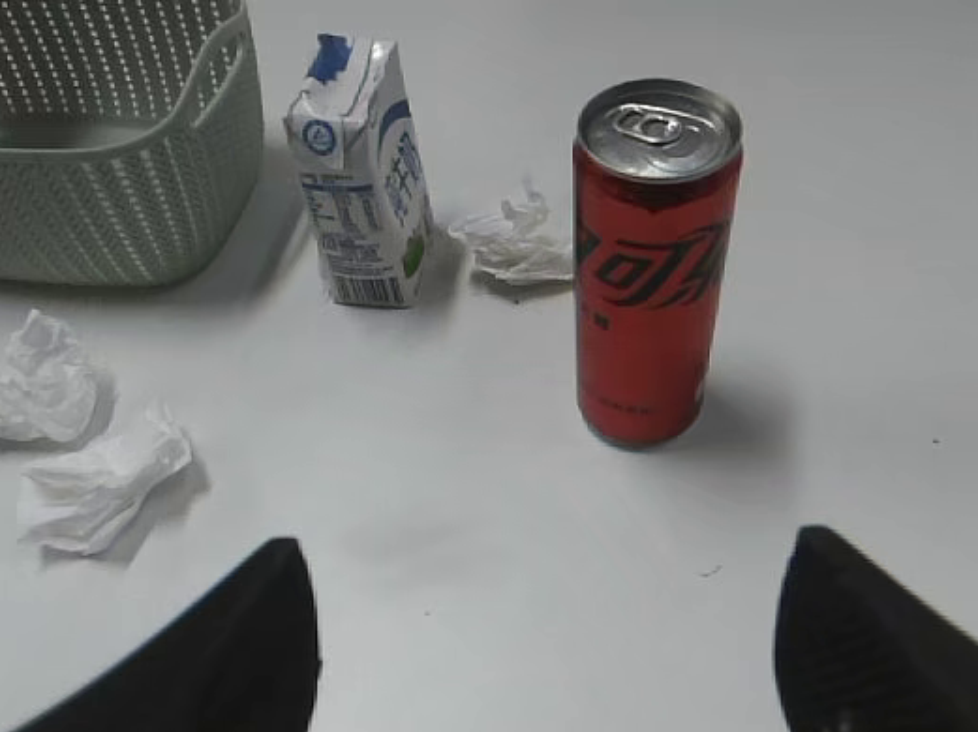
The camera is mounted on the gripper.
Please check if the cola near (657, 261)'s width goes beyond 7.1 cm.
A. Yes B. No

B.

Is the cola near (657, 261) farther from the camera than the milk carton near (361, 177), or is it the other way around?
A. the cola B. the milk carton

B.

